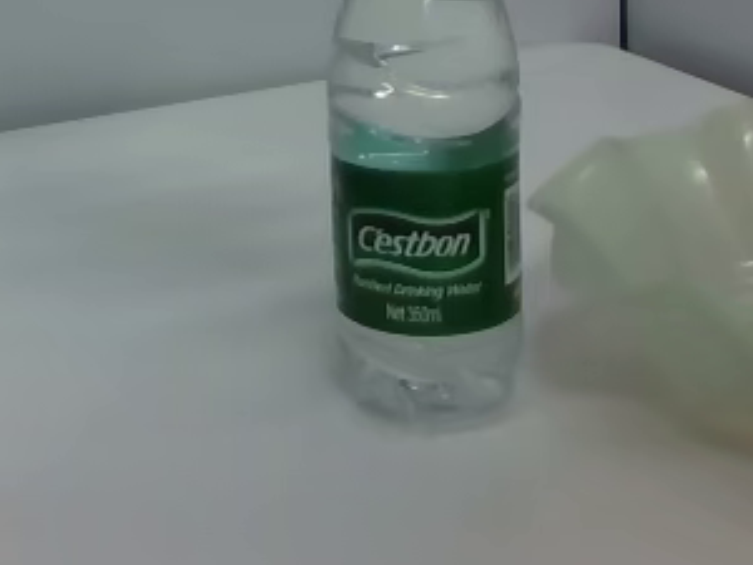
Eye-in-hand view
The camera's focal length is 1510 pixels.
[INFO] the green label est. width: 5.5 cm
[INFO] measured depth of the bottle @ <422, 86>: 45.0 cm
